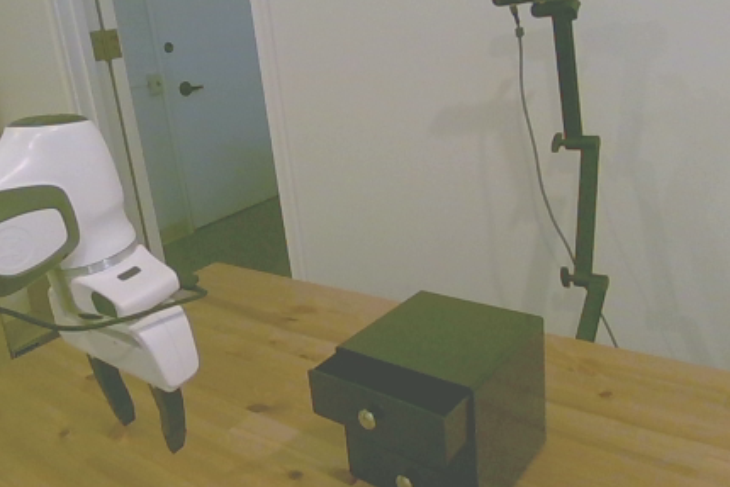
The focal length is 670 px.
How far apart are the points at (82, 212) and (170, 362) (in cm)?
15.2
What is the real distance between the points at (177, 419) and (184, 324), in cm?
12.2
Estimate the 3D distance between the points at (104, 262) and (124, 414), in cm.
22.1
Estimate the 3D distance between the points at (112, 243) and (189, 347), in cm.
11.7
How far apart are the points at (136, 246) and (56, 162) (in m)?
0.11
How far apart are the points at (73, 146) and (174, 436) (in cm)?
30.5
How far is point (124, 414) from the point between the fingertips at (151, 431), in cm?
4.1
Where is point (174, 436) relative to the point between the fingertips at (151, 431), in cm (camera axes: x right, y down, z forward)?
3.2, -1.0, -4.2
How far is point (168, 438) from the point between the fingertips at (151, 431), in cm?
5.6
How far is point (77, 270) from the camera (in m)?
0.59
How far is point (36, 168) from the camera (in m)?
0.55
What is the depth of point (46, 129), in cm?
56.0
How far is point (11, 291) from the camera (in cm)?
53.3
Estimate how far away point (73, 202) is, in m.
0.56
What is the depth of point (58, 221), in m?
0.55
